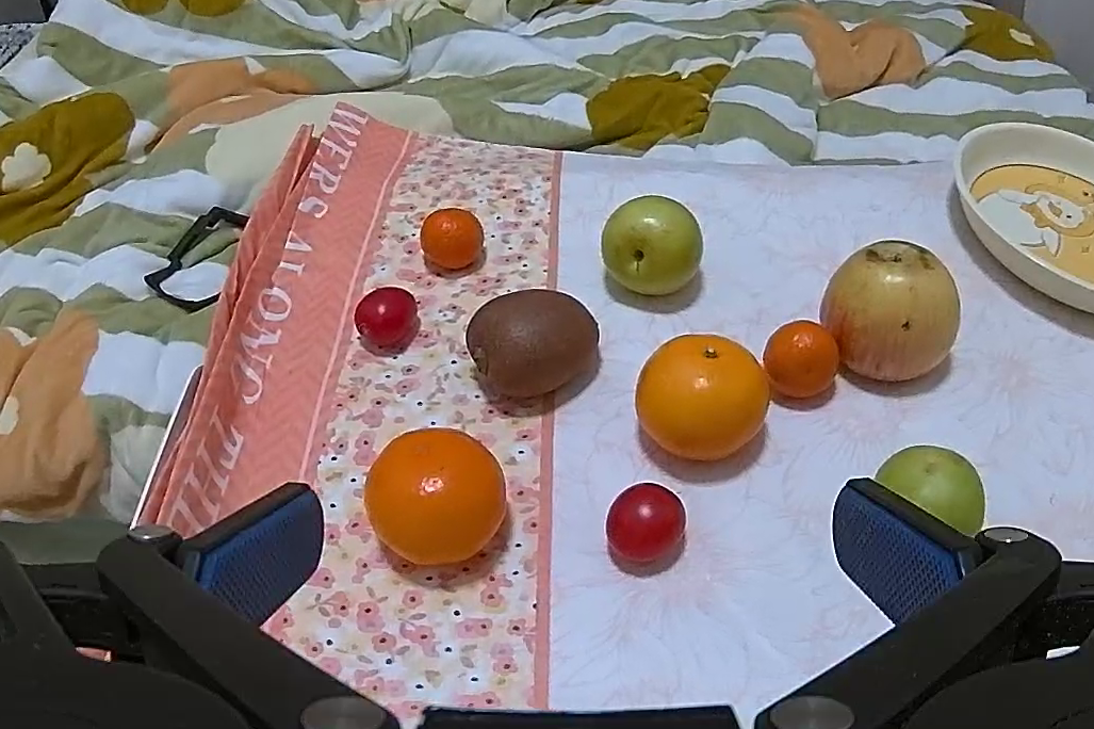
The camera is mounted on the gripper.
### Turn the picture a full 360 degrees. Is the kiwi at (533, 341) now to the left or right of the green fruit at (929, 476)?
left

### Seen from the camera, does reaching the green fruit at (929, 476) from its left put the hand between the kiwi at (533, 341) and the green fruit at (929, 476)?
yes

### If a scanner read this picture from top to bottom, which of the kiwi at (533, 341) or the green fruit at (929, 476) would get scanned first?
the kiwi

